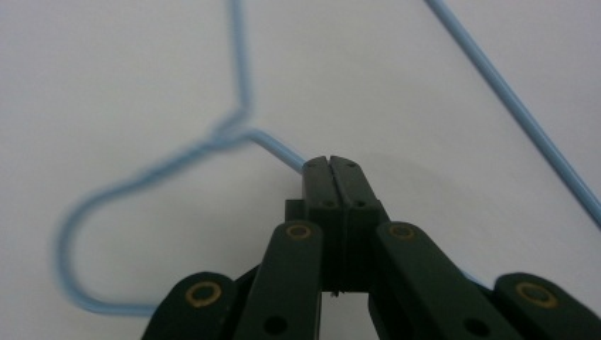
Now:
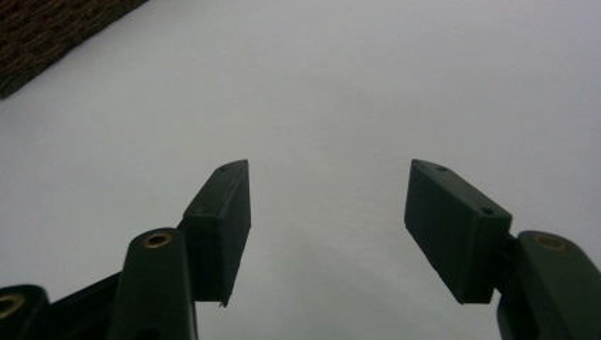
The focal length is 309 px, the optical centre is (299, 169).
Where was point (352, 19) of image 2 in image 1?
out of view
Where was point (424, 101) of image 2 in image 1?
[411, 29]
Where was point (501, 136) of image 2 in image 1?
[514, 94]
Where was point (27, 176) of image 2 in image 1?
out of view
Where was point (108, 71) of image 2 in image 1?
out of view
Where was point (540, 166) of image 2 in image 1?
[560, 143]
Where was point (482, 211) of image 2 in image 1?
on the gripper
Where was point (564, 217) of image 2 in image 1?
[577, 219]
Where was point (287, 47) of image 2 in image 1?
out of view
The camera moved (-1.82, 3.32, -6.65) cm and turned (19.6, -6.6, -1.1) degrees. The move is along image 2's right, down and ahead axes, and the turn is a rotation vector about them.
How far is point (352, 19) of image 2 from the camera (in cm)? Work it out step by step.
Match in image 1: out of view, so can't triangulate
Depth ~ 26.1 cm
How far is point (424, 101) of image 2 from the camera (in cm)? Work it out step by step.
Match in image 1: (411, 29)
Lens distortion: small
With the camera's turn undone = (411, 29) rotated by (-19.6, 6.6, 1.1) degrees = (443, 142)
Parallax in y = 142 - 101 = 41 px
Pixels from centre = 142 - 169 = -27 px
Depth = (focal length * move down - pixels from centre * move ahead) / parallax = (309 * 3.32 - (-27) * (-6.65)) / 41 = (1025.88 - 179.55) / 41 = 846.33 / 41 = 20.6 cm
